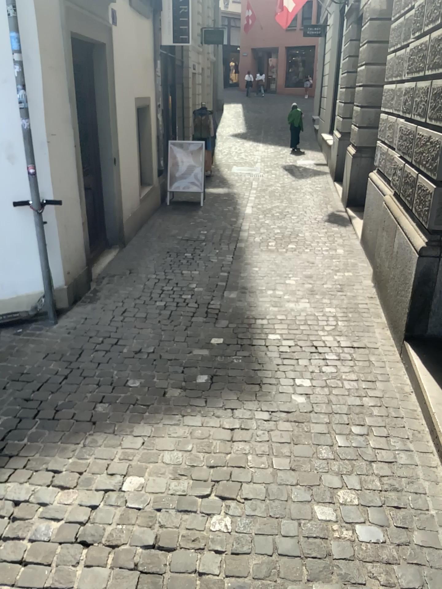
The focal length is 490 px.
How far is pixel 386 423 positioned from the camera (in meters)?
2.74

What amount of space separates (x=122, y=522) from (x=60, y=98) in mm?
3112

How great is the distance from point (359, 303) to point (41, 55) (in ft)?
10.8

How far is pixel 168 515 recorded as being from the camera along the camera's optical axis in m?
2.05

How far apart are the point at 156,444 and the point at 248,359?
45.2 inches

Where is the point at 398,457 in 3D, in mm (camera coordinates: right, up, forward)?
(889, -848, 2461)

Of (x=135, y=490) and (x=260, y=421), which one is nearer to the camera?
(x=135, y=490)

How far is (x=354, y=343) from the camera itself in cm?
377

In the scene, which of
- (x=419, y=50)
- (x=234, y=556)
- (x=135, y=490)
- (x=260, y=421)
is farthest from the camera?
(x=419, y=50)

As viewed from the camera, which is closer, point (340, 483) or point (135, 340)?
point (340, 483)

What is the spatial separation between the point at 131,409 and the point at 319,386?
3.88ft

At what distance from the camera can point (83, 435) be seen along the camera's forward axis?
2568 mm

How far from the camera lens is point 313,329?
3.99 meters

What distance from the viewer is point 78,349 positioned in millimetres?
3539

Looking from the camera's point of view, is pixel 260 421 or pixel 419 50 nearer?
pixel 260 421

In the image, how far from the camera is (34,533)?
195cm

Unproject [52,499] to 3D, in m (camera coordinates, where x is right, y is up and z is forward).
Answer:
(-0.72, -0.91, 2.12)

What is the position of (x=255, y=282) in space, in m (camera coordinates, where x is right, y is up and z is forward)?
(0.36, 0.05, 4.99)

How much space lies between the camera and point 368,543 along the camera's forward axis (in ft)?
6.37

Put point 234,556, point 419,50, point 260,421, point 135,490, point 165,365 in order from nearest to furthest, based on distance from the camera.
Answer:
point 234,556 < point 135,490 < point 260,421 < point 165,365 < point 419,50

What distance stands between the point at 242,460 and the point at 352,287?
2.95 metres

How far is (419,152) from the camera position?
12.3ft

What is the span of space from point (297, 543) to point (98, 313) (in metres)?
2.74
